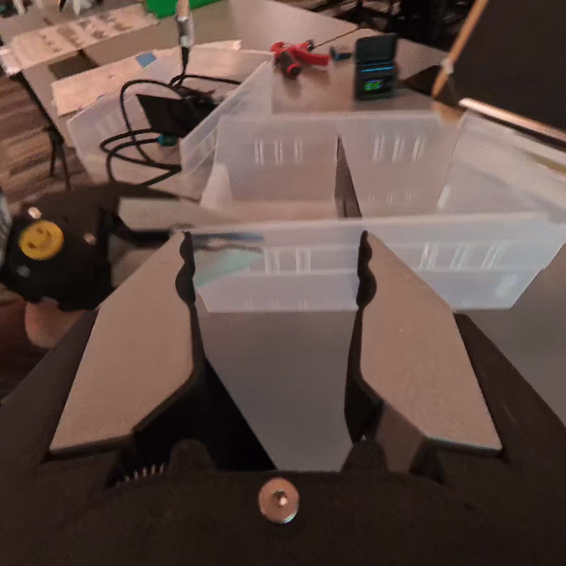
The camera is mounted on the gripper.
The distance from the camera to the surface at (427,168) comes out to 402mm.
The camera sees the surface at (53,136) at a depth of 1833mm.
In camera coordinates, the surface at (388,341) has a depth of 84mm.
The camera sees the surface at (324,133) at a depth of 372mm.
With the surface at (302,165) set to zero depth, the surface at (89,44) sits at 584mm.
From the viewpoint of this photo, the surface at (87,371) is 74mm away.
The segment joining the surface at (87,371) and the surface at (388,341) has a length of 68mm.
